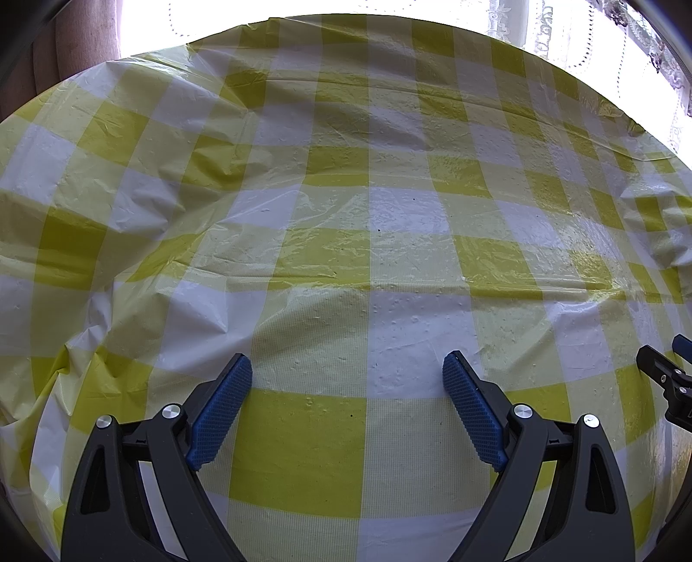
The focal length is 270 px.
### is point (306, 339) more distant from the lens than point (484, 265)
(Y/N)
N

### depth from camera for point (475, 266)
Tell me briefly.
About 6.2 inches from the camera.

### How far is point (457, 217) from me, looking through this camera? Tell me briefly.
7.4 inches.

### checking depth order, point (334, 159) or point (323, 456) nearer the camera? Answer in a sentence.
Point (323, 456) is in front.

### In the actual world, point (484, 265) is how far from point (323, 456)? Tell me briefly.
Roughly 5.7 inches.

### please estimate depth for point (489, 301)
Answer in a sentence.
It's about 5.5 inches away.

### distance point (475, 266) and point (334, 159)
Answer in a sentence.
I'd say 6.2 inches.

